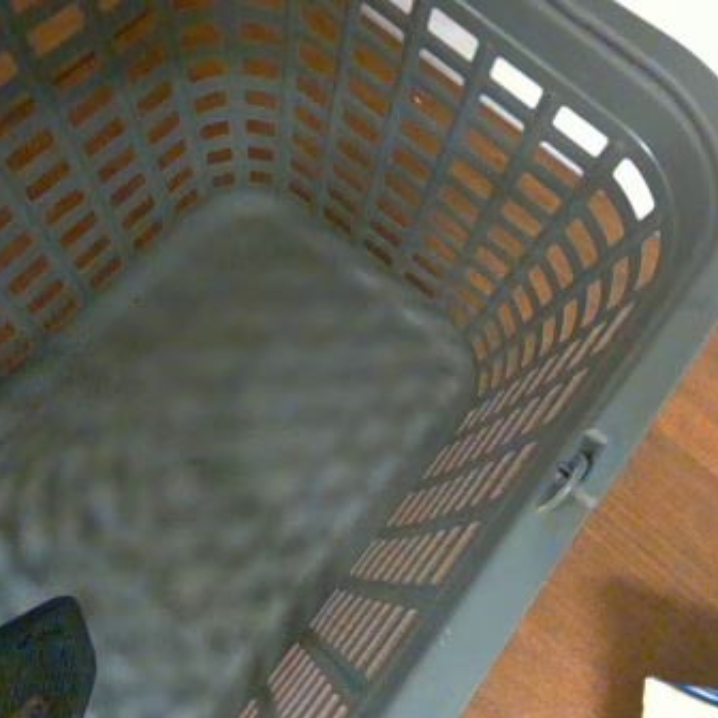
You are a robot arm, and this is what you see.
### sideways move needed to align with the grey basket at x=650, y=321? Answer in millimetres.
75 millimetres to the right.

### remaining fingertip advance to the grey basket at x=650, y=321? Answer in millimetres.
157 millimetres.

